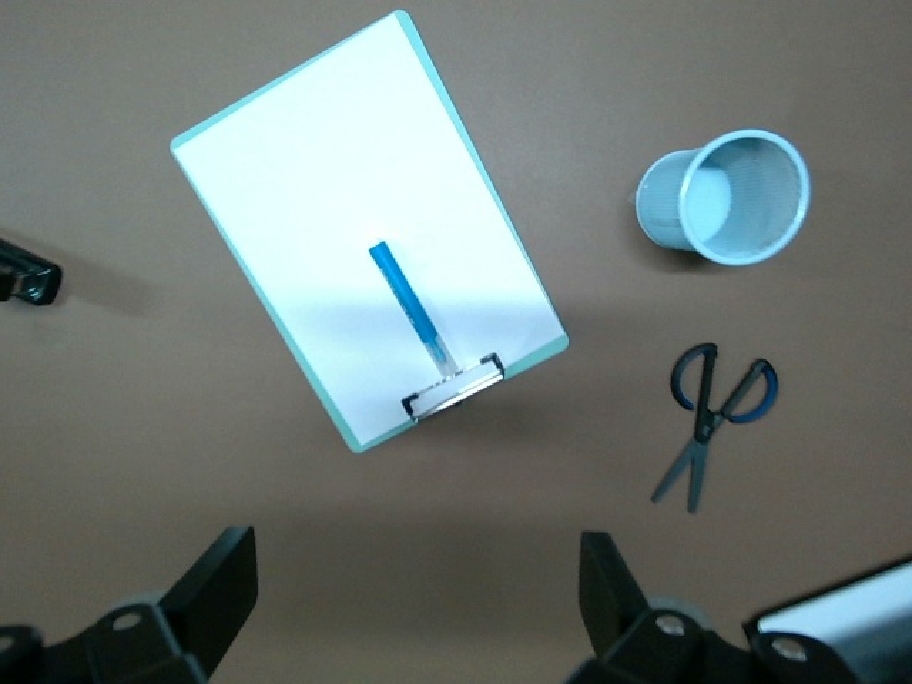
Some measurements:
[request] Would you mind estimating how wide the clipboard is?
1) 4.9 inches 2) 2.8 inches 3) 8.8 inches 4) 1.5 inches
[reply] 3)
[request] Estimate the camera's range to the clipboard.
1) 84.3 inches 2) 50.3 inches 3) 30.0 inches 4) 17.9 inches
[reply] 4)
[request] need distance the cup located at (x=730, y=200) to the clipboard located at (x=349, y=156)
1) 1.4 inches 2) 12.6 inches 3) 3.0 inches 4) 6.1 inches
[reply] 2)
